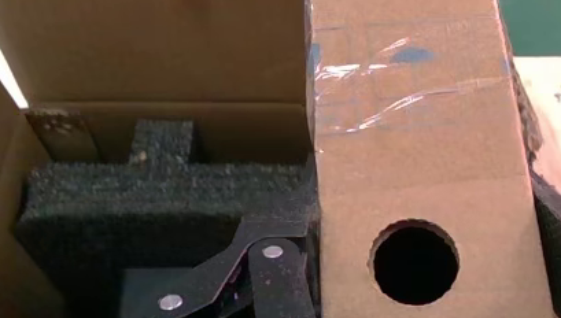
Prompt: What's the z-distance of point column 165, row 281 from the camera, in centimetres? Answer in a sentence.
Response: The image puts point column 165, row 281 at a depth of 46.6 cm.

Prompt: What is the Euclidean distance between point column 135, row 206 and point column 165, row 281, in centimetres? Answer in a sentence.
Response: The real-world distance between point column 135, row 206 and point column 165, row 281 is approximately 8.0 cm.

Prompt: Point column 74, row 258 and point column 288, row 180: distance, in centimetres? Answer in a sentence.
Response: The straight-line distance between point column 74, row 258 and point column 288, row 180 is 16.6 cm.

